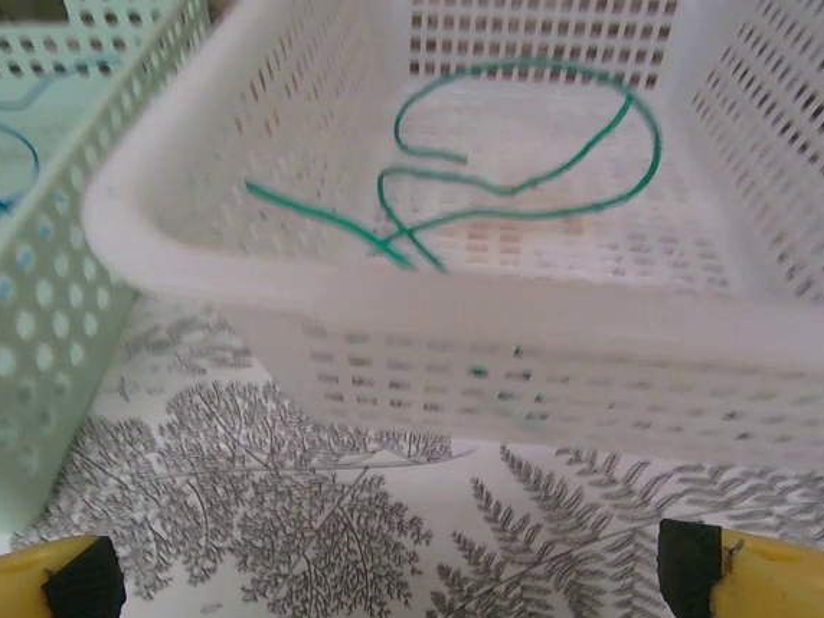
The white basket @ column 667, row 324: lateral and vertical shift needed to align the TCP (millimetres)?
49 mm to the right, 33 mm up.

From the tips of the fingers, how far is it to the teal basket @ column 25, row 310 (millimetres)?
141 mm.

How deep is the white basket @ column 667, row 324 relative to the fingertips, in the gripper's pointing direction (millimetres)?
22 mm.

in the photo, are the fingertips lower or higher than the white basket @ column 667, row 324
Lower.

